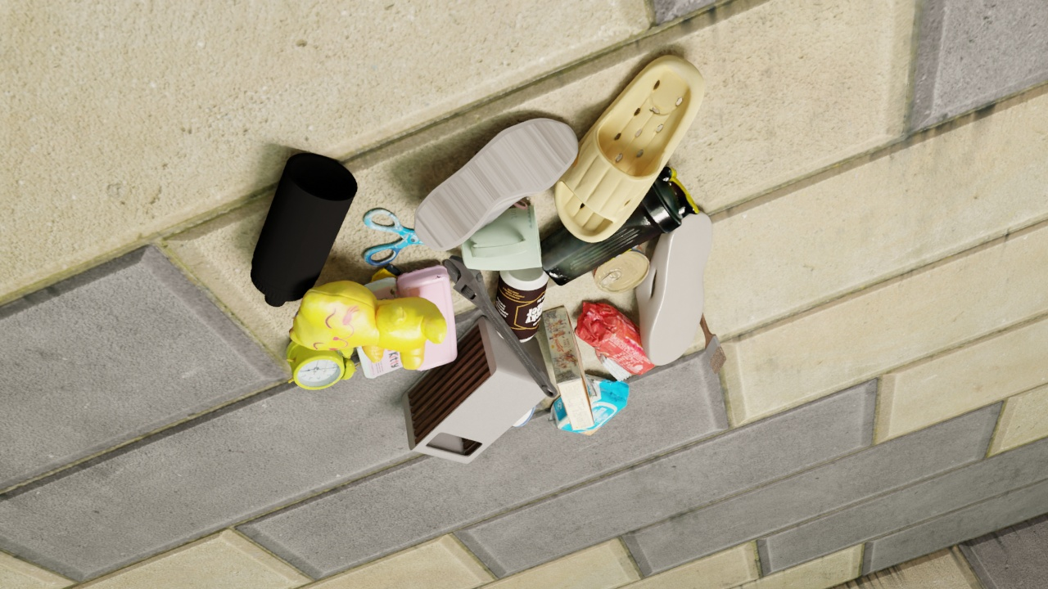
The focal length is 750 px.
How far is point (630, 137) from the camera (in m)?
0.893
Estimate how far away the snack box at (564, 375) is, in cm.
121.1
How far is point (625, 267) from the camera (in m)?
1.112
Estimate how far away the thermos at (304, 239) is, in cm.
93.6
